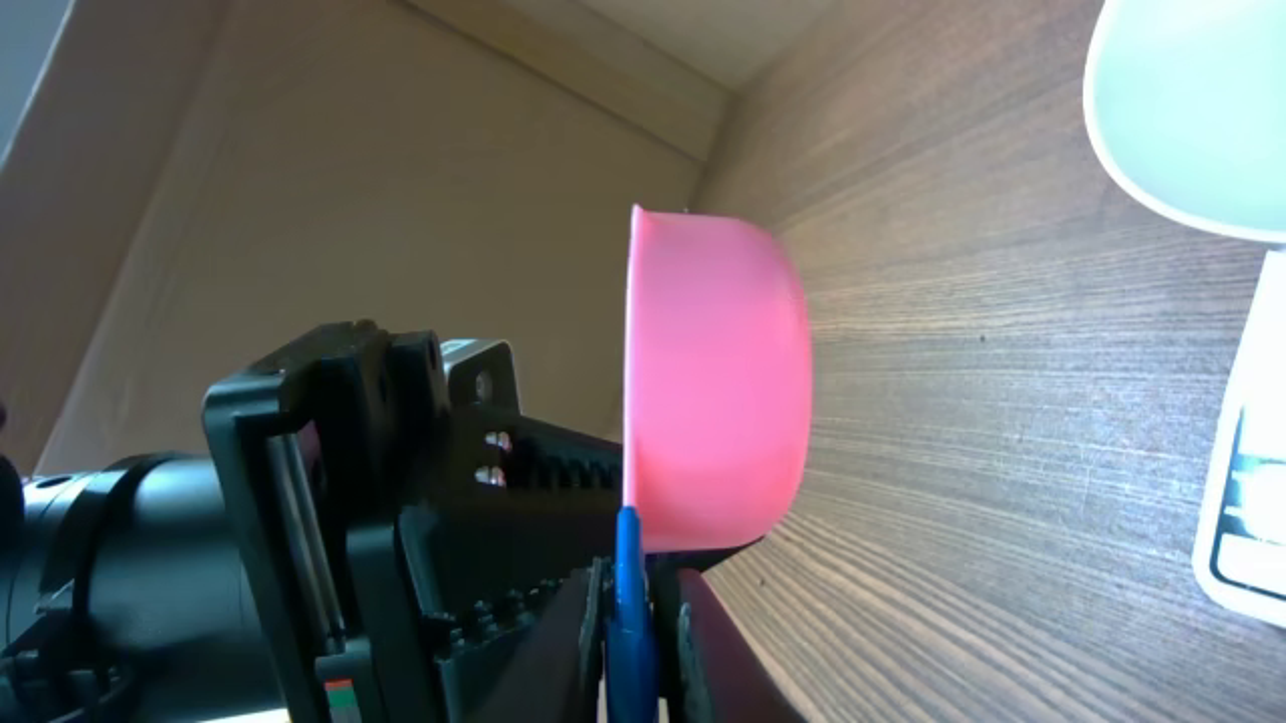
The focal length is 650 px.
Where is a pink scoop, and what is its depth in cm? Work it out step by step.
Pixel: (716, 310)
Edge pixels: (713, 547), (722, 219)
Apparent span = sqrt((722 - 713)**2 + (547 - 219)**2) = 328 px
Physical span ~ 6.1 cm
Distance = focal length * physical span / apparent span = 650 * 6.1 / 328 = 12.1 cm
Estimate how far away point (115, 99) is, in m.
0.701
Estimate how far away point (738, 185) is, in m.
0.746
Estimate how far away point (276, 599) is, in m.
0.113
